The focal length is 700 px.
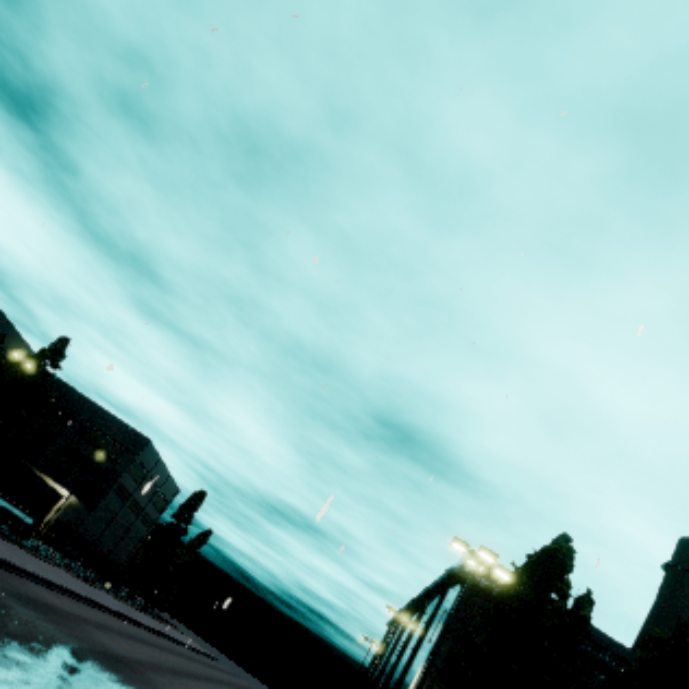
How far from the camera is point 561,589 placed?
35.7 metres

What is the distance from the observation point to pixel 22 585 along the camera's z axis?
32911 mm

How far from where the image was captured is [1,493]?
42569 millimetres

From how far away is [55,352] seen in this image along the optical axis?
61935mm

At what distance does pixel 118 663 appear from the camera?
3035 centimetres

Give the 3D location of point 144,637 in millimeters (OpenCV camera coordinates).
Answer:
(-14773, 21357, 54448)

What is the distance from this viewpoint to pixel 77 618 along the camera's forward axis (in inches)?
1407

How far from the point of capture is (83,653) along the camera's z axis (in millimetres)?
26499

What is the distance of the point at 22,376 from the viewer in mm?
60603

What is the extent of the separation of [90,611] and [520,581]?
2554 centimetres

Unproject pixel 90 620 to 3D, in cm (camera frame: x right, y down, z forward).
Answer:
(-1354, 1443, 3912)

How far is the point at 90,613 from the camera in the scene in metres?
42.6

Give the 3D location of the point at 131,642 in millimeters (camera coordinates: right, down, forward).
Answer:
(-12670, 17445, 43854)
